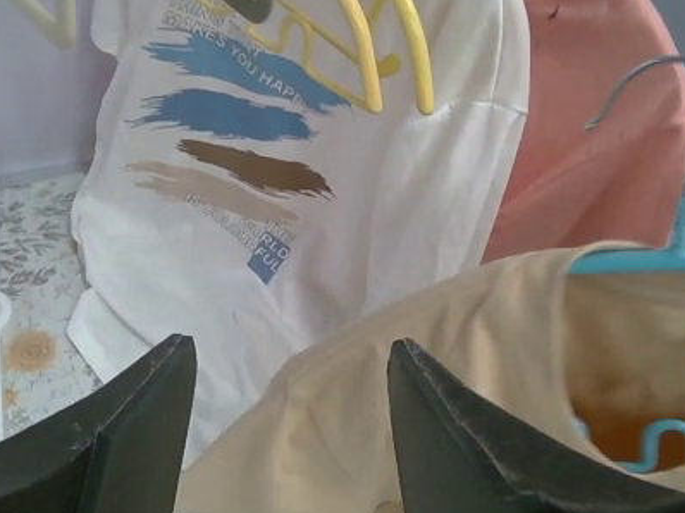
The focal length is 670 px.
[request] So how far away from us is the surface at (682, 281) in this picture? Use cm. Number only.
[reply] 28.0
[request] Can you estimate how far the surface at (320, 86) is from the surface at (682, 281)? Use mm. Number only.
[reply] 332
